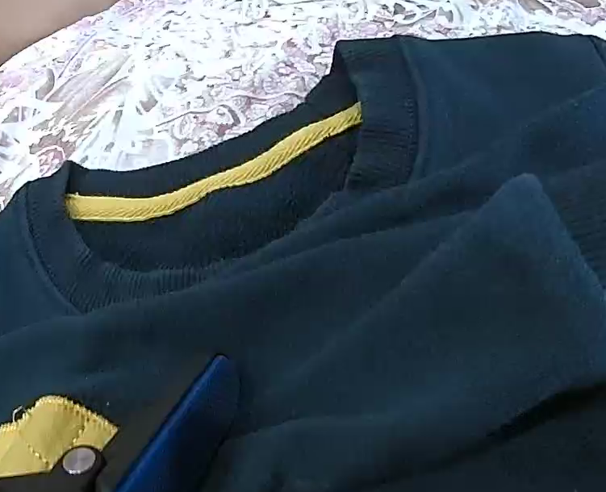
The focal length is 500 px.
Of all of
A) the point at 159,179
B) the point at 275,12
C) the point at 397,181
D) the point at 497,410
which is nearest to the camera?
the point at 497,410

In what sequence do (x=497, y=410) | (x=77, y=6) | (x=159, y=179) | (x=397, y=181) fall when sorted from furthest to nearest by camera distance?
1. (x=77, y=6)
2. (x=159, y=179)
3. (x=397, y=181)
4. (x=497, y=410)

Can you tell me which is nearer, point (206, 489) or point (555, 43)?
point (206, 489)

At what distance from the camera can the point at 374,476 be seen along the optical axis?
0.298 feet

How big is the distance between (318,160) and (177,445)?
0.104 m

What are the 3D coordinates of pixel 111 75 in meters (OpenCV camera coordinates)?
(-0.107, -0.087, 0.242)

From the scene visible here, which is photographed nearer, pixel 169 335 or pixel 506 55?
pixel 169 335

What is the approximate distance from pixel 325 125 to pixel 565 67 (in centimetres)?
8.8

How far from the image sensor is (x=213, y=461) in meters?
0.099

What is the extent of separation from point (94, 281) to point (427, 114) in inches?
4.78

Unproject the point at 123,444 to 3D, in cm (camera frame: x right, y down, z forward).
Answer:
(-3.4, 3.4, 7.9)

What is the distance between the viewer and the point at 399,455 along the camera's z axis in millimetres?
91

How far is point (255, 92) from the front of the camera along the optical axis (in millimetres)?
201

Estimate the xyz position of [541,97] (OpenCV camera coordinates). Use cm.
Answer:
(7.8, -5.1, 14.7)

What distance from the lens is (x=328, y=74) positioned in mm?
185

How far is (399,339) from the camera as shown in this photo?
10.2 cm

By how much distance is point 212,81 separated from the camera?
213 millimetres

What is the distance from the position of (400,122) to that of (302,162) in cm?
3.5

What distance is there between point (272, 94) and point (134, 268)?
90mm

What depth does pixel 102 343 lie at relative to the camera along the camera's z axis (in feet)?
0.435

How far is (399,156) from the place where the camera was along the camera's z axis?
149 mm

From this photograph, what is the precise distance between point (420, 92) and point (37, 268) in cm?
14.8

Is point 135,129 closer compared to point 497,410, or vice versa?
point 497,410
